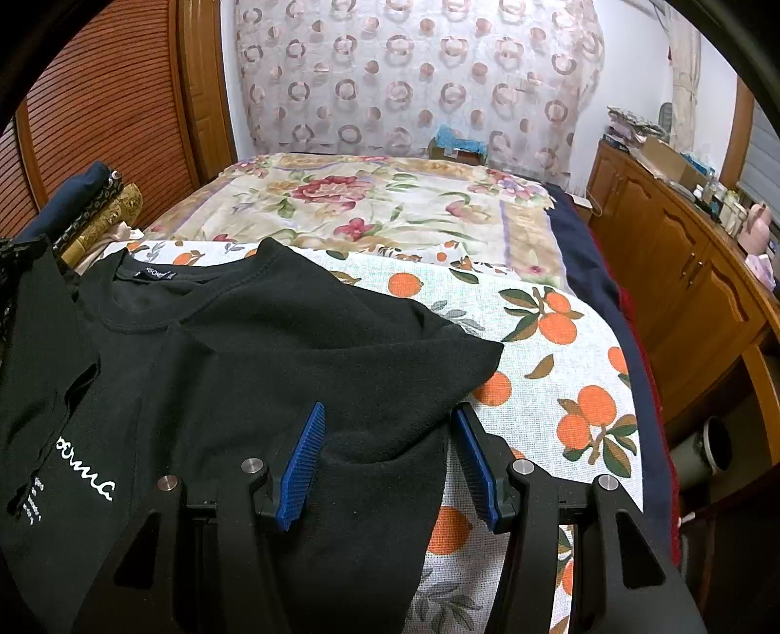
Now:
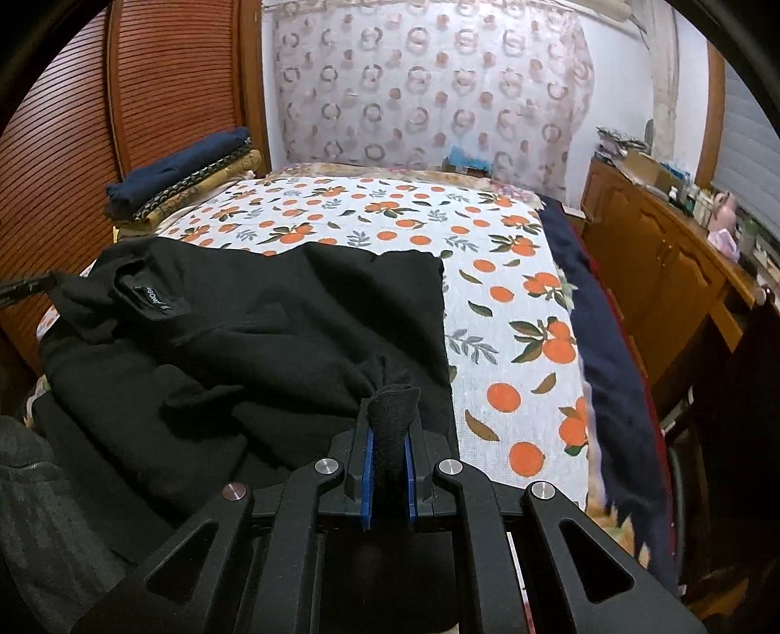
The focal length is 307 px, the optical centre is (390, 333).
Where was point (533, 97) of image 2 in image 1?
[534, 71]
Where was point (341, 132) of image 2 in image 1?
[312, 114]
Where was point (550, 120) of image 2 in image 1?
[555, 97]
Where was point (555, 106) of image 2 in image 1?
[560, 81]
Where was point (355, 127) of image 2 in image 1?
[326, 107]
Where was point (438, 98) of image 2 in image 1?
[422, 70]
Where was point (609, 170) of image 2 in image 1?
[622, 157]
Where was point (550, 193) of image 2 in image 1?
[553, 180]
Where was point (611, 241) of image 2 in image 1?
[623, 240]
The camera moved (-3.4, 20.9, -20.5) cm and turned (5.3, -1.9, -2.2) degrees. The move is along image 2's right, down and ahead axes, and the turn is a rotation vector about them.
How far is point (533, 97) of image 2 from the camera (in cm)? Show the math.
Same point in image 1: (534, 71)
Lens distortion: too large to triangulate
Estimated depth: about 134.5 cm
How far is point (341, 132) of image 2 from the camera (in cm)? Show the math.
Same point in image 1: (312, 114)
Lens distortion: too large to triangulate
Estimated depth: about 185.4 cm
